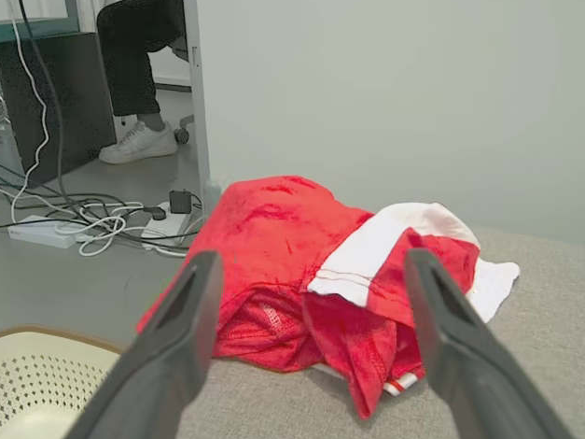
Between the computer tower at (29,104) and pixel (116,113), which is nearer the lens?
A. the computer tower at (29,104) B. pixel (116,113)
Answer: A
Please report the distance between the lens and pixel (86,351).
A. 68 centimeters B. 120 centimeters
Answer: A
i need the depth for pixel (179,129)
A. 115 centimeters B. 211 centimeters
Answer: B
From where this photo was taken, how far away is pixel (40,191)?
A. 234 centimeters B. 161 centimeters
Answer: B
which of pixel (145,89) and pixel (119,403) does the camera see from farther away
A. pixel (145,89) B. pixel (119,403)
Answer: A
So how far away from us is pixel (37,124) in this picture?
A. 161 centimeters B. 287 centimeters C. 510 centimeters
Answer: A
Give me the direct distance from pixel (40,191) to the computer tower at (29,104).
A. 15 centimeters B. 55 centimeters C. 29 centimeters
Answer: C
